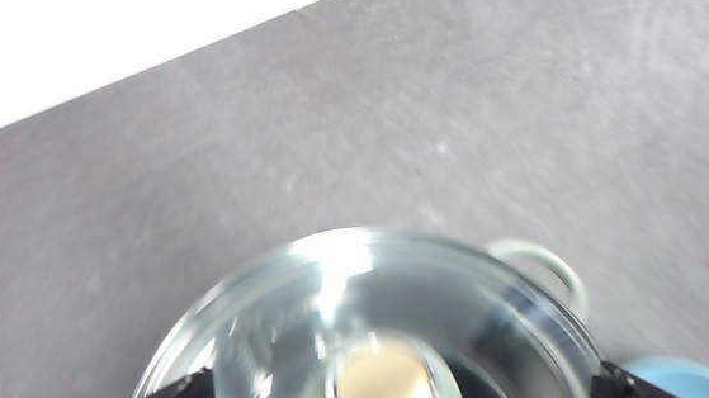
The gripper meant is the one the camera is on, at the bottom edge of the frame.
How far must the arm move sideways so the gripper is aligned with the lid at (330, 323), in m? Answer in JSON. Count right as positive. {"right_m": -0.045}
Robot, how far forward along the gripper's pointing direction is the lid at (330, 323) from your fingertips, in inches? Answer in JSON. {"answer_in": 7.7}
